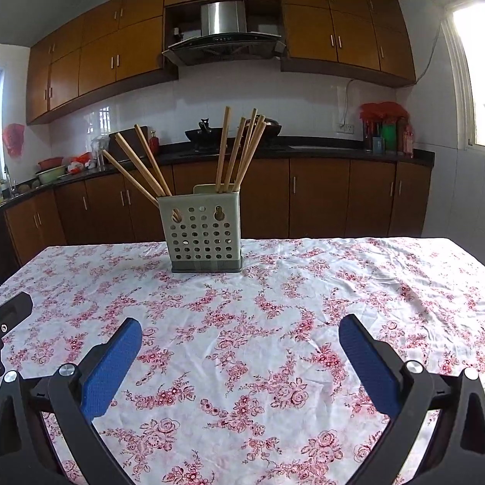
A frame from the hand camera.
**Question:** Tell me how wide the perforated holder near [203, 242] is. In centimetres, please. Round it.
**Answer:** Probably around 13 cm.

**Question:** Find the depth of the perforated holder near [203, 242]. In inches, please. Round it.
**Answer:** Maybe 16 in.

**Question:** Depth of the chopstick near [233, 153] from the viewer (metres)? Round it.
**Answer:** Estimated at 0.31 m.

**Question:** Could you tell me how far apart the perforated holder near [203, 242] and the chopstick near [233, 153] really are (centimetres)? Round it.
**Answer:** Just about 16 cm.

